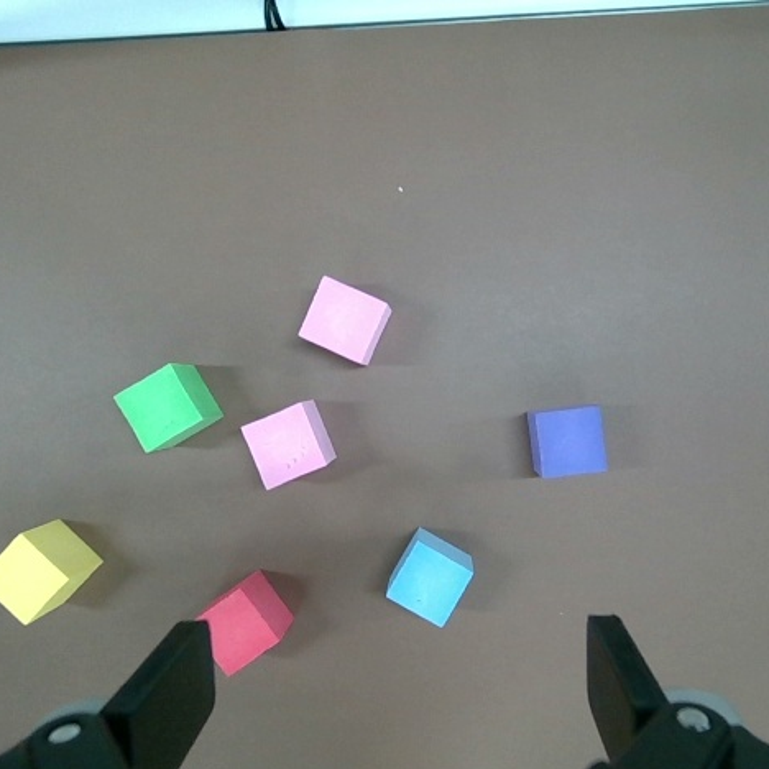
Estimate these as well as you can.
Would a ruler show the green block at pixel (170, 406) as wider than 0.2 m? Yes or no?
no
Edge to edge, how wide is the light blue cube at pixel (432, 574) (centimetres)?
6.4 cm
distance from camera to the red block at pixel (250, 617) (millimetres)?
576 mm
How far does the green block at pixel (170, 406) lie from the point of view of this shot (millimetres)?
573 mm
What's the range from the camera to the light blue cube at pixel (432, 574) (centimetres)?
57.8 cm
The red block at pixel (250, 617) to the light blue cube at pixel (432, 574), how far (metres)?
0.170 m
